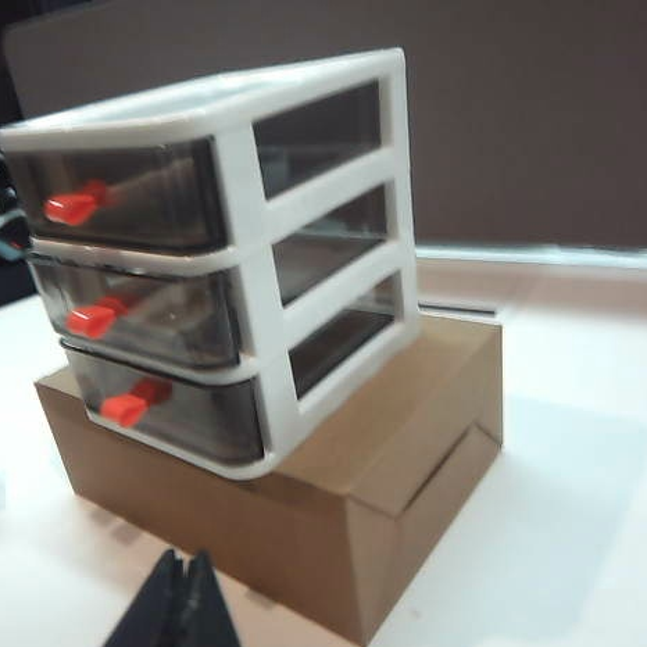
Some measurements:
(1) I want to know how far the top drawer at (125, 197) is from the camera. Give it in centimeters.
Solution: 25.2cm.
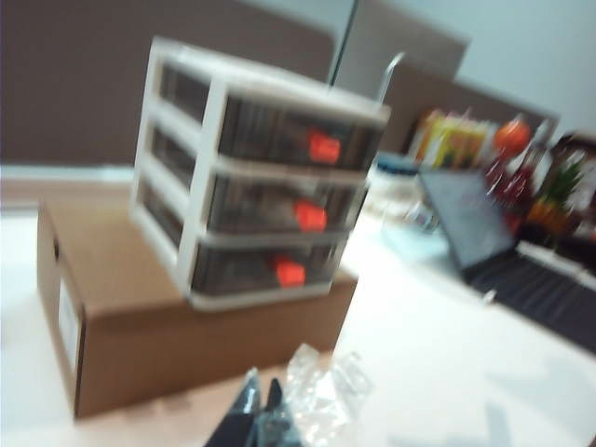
(2) I want to know how far the top drawer at (262, 132) is from the camera. Give it in centimeters.
Solution: 27.0cm.
